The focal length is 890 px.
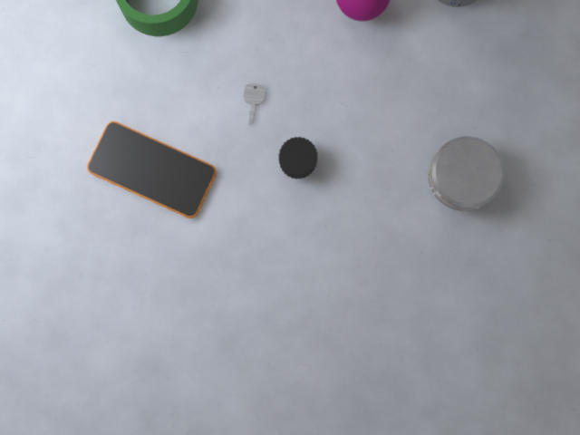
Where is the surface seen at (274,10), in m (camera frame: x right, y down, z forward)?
(-0.019, -0.254, 1.093)

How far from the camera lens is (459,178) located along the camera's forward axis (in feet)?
3.391

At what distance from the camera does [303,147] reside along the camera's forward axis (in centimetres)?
104.3

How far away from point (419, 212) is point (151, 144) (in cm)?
32.9

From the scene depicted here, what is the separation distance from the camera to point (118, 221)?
1.060 metres

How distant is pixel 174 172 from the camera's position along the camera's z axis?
3.475ft

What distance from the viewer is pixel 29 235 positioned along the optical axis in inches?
41.61

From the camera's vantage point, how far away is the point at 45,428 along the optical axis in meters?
1.029

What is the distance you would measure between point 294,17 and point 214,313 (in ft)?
1.220

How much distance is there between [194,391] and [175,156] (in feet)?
0.911

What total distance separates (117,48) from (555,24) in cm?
53.7

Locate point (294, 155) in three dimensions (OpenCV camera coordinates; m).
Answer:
(0.005, -0.073, 1.042)

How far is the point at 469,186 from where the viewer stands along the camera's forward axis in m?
1.032

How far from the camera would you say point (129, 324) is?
1.045 meters
